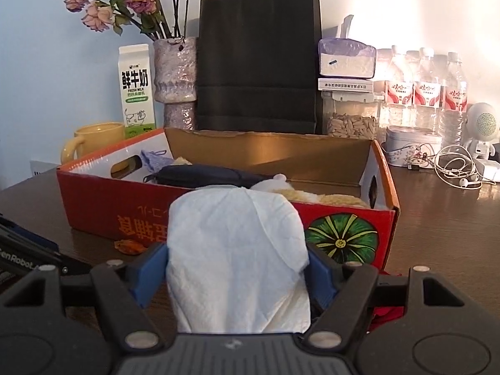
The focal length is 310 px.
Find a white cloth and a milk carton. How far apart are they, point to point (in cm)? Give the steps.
White cloth: pixel (237, 244), depth ≈ 13.3 cm
Milk carton: pixel (134, 57), depth ≈ 63.6 cm
Gap across the image ≈ 36.8 cm
Depth gap = 63.6 - 13.3 = 50.3 cm
Total distance = √(gap across the image² + depth gap²) = √(36.8² + 50.3²) = 62.3 cm
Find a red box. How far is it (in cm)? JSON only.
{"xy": [104, 204], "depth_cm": 28.2}
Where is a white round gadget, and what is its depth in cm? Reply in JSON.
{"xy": [483, 125], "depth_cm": 47.5}
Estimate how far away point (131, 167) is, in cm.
41.4
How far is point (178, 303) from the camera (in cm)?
11.7
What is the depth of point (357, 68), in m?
0.493
